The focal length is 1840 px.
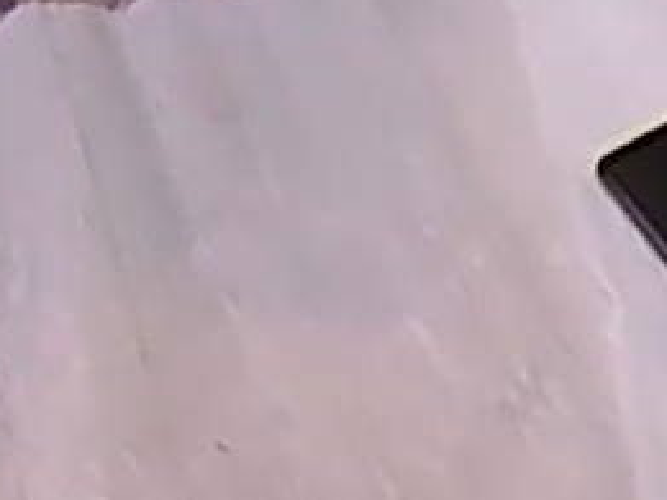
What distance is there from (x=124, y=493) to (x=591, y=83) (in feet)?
1.07

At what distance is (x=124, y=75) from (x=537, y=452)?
293 mm

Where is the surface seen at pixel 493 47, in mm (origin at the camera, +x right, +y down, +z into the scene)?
(85, -108, 981)

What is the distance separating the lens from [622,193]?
0.92m

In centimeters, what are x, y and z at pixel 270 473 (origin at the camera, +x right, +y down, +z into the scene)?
(-2.8, 10.0, 83.6)

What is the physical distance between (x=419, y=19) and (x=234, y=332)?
0.740 ft

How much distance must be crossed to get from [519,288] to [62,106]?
249mm

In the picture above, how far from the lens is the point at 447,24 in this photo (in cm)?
99.4

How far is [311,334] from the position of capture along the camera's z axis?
2.881ft

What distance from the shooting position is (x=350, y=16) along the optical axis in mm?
999

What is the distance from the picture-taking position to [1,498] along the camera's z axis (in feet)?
2.71

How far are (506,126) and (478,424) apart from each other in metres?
0.18

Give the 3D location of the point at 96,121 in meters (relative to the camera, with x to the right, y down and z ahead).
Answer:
(-0.121, -0.065, 0.934)

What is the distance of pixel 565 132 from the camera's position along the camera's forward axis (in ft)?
3.09

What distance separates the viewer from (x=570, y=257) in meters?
0.90

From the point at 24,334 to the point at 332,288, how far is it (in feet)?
0.49

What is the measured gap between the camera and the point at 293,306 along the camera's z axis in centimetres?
88.6

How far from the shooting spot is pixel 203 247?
2.958 feet
